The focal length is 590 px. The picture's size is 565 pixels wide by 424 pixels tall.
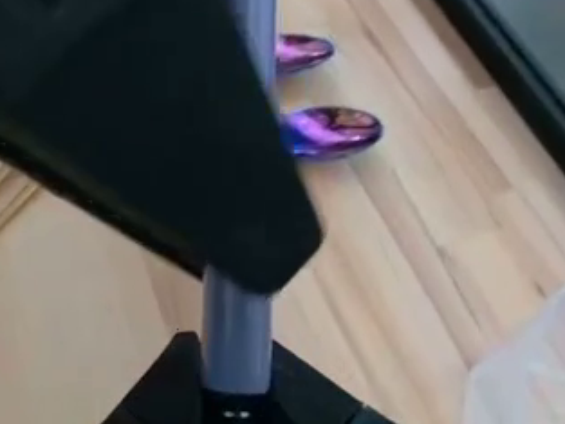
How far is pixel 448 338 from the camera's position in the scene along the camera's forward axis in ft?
1.11

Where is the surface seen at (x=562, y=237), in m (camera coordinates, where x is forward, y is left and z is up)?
(0.394, -0.168, -0.017)

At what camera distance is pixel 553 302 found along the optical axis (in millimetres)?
368

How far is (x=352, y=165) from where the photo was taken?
0.39m

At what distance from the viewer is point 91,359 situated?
0.927 feet

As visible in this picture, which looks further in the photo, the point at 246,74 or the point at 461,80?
the point at 461,80

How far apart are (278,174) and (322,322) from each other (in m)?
0.25

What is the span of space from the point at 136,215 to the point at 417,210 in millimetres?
323

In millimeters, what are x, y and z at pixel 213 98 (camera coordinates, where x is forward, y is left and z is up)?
(75, 9, 14)

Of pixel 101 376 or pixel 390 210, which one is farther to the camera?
pixel 390 210

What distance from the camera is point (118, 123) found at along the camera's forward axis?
6.9 centimetres

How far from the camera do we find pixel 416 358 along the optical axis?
32.7 cm

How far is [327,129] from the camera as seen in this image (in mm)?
361

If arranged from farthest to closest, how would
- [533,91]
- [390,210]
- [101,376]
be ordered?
[533,91] → [390,210] → [101,376]

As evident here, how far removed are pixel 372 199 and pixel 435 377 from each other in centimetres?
11.2

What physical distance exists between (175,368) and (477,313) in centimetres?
29.6

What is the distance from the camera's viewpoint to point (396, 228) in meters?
0.37

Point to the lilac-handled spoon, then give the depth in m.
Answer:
(237, 316), 0.086 m
